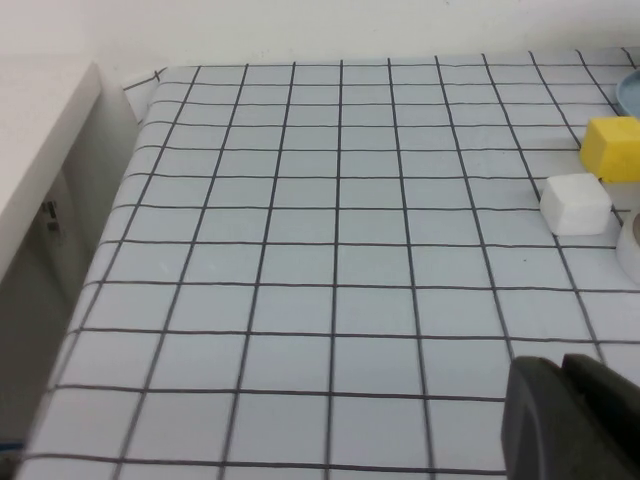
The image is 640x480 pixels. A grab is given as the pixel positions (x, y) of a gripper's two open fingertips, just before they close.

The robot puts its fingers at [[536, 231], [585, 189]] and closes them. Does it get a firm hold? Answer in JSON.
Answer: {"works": true}

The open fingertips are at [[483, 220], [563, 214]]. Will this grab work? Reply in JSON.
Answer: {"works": false, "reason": "finger_hits_object"}

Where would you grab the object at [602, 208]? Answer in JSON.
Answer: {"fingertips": [[514, 216], [624, 210]]}

